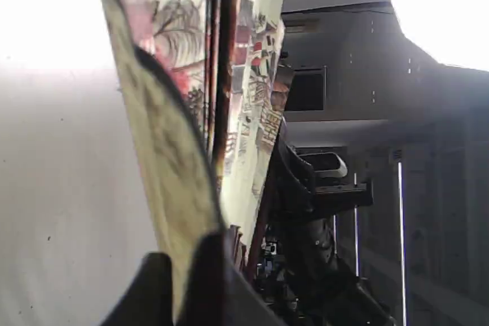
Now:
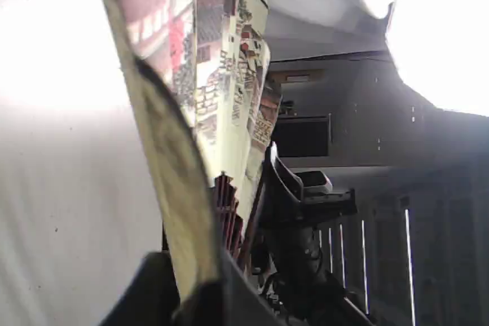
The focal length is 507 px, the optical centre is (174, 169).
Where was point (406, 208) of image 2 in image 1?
[399, 161]
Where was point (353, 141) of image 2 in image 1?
[348, 94]
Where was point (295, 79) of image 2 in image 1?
[291, 30]
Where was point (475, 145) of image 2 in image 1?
[471, 97]
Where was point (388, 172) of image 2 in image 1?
[382, 125]
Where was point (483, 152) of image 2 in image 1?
[479, 104]
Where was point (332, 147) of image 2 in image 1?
[327, 100]
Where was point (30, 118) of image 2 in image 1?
[12, 116]
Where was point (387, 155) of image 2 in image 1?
[381, 108]
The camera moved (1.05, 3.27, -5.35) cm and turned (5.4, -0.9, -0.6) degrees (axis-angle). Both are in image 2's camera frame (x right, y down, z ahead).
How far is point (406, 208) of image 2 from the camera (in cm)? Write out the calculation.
Same point in image 1: (399, 161)
Lens distortion: small
With the camera's turn undone = (399, 161) rotated by (-5.4, 0.9, 0.6) degrees = (409, 211)
Parallax in x = 409 - 406 = 3 px, too small to triangulate
Depth ≈ 556.0 cm
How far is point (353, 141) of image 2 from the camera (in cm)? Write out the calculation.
Same point in image 1: (348, 94)
Lens distortion: small
With the camera's turn undone = (348, 94) rotated by (-5.4, 0.9, 0.6) degrees = (356, 144)
Parallax in x = 356 - 353 = 3 px, too small to triangulate
Depth ≈ 565.7 cm
